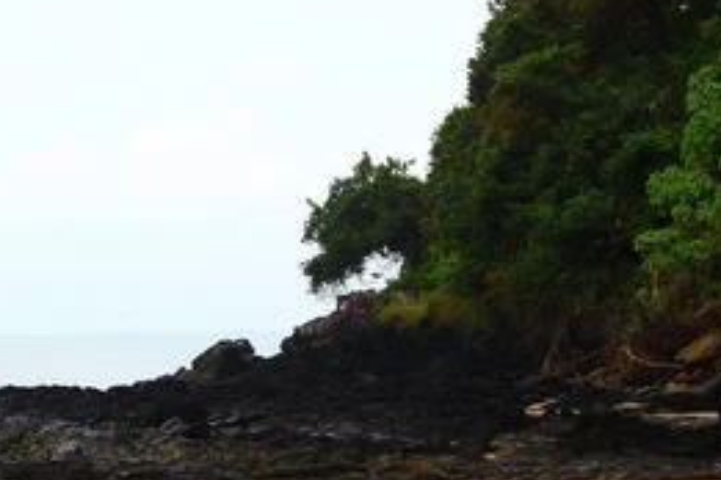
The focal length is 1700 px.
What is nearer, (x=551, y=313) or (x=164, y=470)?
(x=164, y=470)

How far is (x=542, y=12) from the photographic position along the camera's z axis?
4977cm

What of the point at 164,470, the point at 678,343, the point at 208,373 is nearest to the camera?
the point at 164,470

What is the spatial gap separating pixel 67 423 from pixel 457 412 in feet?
27.1

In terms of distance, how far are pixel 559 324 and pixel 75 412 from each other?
11885mm

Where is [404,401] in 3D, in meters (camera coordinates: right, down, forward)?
(0.83, 3.06, 32.07)

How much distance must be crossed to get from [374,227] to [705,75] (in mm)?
32072

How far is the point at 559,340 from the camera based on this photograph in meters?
39.3

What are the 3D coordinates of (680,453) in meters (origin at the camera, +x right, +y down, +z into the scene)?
(3.80, 2.55, 20.26)

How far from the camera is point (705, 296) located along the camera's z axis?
32905 mm

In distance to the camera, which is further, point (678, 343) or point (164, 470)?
point (678, 343)

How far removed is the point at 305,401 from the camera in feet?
115

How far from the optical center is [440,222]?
155ft

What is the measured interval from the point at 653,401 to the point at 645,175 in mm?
12395

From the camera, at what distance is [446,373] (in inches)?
1550

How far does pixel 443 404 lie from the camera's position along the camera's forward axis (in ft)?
100

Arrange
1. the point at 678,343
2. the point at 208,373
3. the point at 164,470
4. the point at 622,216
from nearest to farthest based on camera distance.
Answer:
the point at 164,470
the point at 678,343
the point at 622,216
the point at 208,373

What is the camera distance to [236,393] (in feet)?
129

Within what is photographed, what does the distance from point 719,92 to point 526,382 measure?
23.8 ft

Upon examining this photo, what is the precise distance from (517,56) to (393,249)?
63.1 feet

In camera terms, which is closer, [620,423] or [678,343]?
[620,423]

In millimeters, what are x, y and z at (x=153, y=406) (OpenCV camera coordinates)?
(-4077, 3289, 33185)

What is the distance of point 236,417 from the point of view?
3093 centimetres
